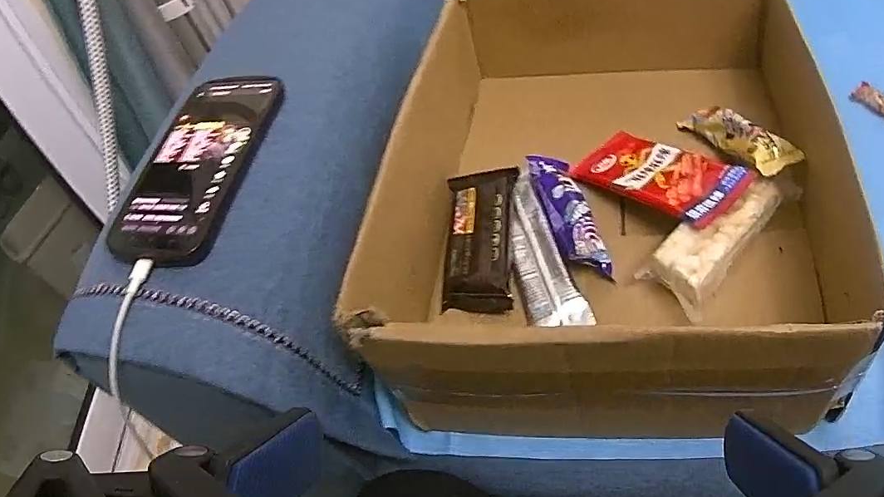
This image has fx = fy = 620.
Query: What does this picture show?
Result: An open cardboard box holding several wrapped snacks sits on a blue surface, with a charging device lying on blue fabric to its left.
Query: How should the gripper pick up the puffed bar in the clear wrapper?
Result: Gently, without crushing it.
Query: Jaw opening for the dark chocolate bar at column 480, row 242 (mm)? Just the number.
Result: 45
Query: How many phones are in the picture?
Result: There is one phone.
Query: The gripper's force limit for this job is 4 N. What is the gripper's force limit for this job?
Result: The gripper's force limit is 4 N.
